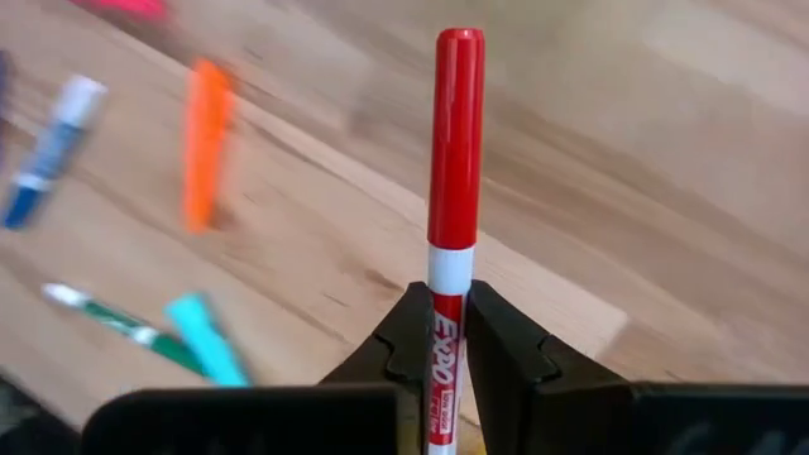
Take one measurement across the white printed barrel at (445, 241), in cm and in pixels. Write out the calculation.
Real span: about 1.0 cm
Opposite edges: (428, 240), (474, 243)
Apparent span = sqrt((474 - 428)^2 + (243 - 240)^2) = 46 px
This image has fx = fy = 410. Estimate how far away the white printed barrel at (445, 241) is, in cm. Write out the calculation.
Depth = focal length * real span / apparent span = 410 * 1.0 / 46 = 8.9 cm
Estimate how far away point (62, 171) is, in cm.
25.0
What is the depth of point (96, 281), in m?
0.270
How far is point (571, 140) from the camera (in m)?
0.155
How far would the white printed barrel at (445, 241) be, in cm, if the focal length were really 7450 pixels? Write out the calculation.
Depth = focal length * real span / apparent span = 7450 * 1.0 / 46 = 162.0 cm
